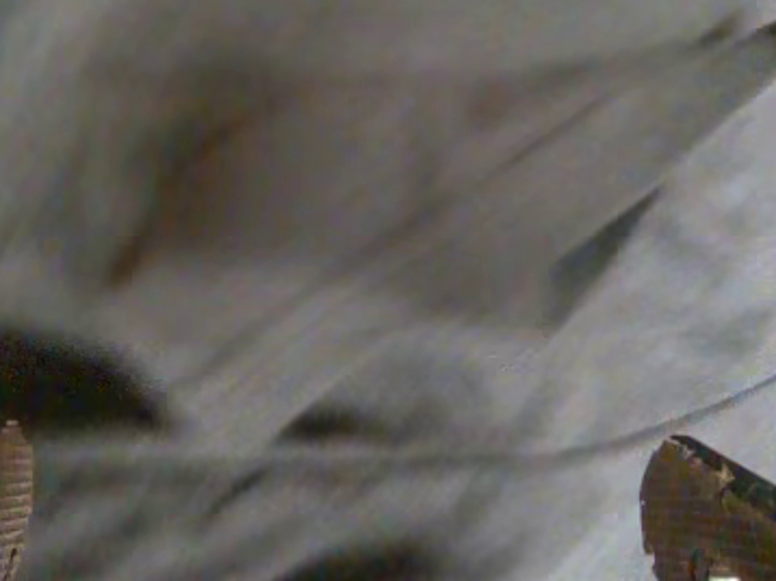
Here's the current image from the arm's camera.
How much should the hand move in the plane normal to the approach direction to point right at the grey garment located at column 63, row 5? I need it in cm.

left: 5.5 centimetres, up: 4.8 centimetres

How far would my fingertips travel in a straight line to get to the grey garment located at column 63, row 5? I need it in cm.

10.3 centimetres

